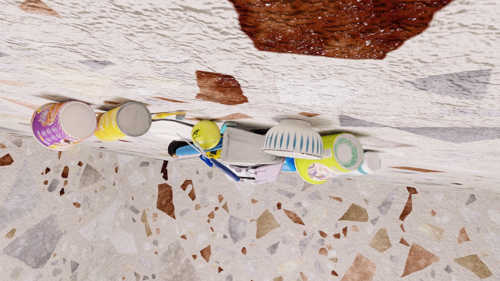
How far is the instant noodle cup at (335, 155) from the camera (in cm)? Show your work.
Edge pixels: (296, 170), (361, 144)
Actual size parallel to the image plane ≈ 15.1 cm
Apparent size = √((361 − 296)² + (170 − 144)²) = 70 px
Focal length ≈ 360 px
Distance from the camera = focal length × actual size / apparent size = 360 × 15.1 / 70 = 77.7 cm
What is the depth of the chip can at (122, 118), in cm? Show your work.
Edge pixels: (94, 132), (151, 121)
Actual size parallel to the image plane ≈ 12.5 cm
Apparent size = √((151 − 94)² + (132 − 121)²) = 58 px
Distance from the camera = focal length × actual size / apparent size = 360 × 12.5 / 58 = 77.6 cm
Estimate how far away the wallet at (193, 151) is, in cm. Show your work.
Edge pixels: (175, 153), (222, 143)
Actual size parallel to the image plane ≈ 12.9 cm
Apparent size = √((222 − 175)² + (153 − 143)²) = 48 px
Distance from the camera = focal length × actual size / apparent size = 360 × 12.9 / 48 = 96.8 cm
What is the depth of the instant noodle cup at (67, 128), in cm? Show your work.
Edge pixels: (30, 125), (96, 125)
Actual size parallel to the image plane ≈ 14.2 cm
Apparent size = 96 − 30 = 66 px
Distance from the camera = focal length × actual size / apparent size = 360 × 14.2 / 66 = 77.5 cm
